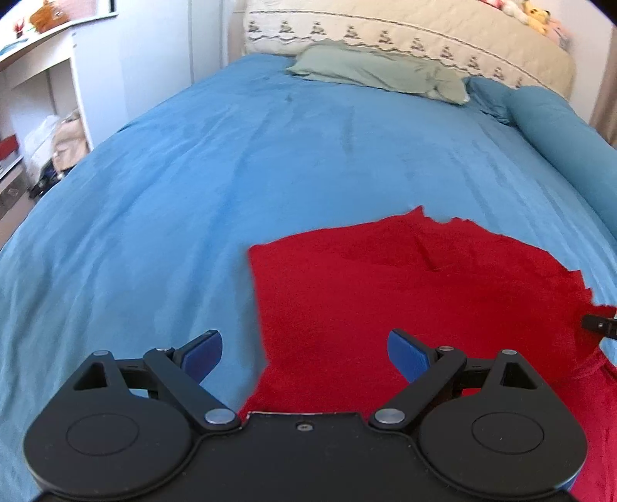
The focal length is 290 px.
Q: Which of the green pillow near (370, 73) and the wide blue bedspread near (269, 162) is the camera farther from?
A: green pillow
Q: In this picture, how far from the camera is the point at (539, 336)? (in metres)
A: 0.216
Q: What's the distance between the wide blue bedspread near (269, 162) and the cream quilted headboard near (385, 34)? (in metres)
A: 1.129
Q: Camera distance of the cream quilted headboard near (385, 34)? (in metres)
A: 0.942
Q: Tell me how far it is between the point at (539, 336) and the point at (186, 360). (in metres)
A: 0.310
